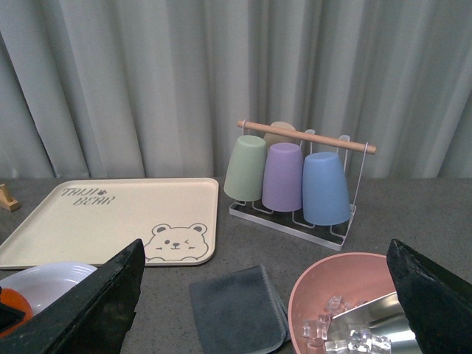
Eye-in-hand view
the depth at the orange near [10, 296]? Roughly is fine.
36 centimeters
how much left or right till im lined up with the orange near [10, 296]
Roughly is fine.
Left: 29 centimeters
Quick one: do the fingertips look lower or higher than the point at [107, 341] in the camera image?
Higher
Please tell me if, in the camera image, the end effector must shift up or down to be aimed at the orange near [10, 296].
Down
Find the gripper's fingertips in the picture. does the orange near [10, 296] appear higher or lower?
Lower
